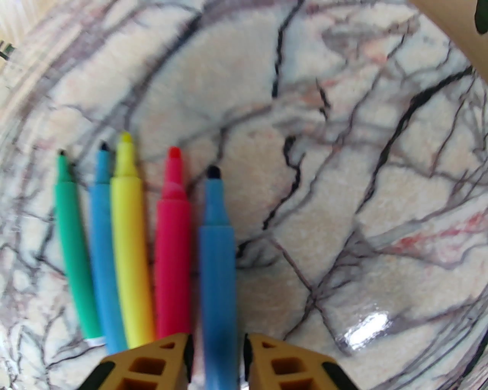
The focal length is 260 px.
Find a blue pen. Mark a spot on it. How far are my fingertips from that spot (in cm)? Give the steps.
Where the fingertips would meet: at (225, 324), depth ~ 9.0 cm
Blue pen: at (217, 243), depth ~ 10.1 cm
Ahead = object depth - fingertip depth = 10.1 - 9.0 = 1.1 cm
Right of the fingertips ~ -0.3 cm
Down from the fingertips ~ -3.1 cm
Distance = sqrt(ahead**2 + right**2 + down**2) = sqrt(1.1**2 + (-0.3)**2 + (-3.1)**2) = 3.3 cm
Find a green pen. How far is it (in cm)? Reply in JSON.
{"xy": [68, 216], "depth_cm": 12.8}
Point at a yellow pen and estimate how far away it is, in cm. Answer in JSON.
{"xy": [126, 184], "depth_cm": 11.6}
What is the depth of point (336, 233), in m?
0.101
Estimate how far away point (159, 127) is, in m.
0.130
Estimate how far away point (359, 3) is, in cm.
10.8
